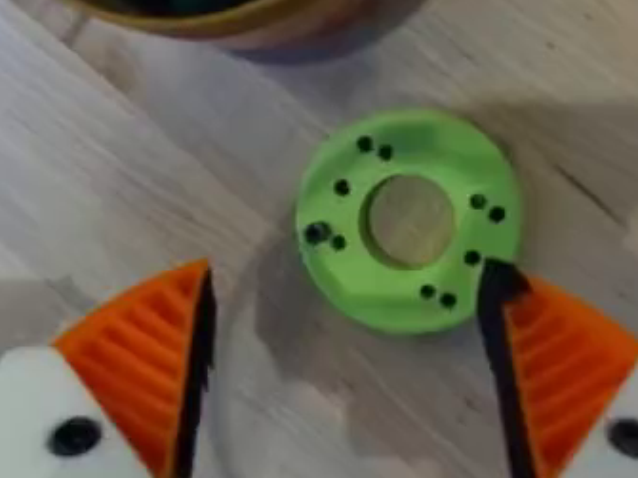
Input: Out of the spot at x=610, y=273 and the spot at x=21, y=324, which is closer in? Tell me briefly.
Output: Pretty sure it's the spot at x=610, y=273.
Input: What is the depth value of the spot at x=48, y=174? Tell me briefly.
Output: Estimated at 316 mm.
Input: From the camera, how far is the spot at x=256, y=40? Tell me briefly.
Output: 239 mm.
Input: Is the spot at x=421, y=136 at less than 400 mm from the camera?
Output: yes
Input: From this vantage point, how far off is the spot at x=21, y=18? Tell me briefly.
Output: The depth is 311 mm.
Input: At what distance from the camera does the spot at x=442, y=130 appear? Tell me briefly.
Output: It's 262 mm away.
